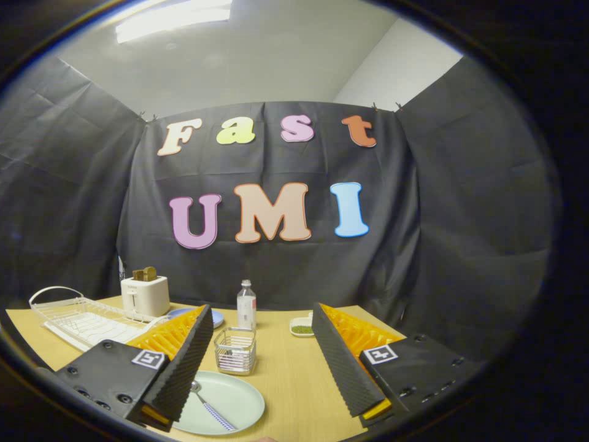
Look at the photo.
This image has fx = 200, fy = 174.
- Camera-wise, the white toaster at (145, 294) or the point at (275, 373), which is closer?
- The point at (275, 373).
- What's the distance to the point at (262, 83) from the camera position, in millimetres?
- 1283mm.
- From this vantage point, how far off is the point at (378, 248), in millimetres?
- 868mm.
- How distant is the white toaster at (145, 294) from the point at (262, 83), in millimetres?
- 1800mm.
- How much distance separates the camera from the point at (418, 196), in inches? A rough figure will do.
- 37in.
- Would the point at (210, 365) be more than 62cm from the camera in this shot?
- No.
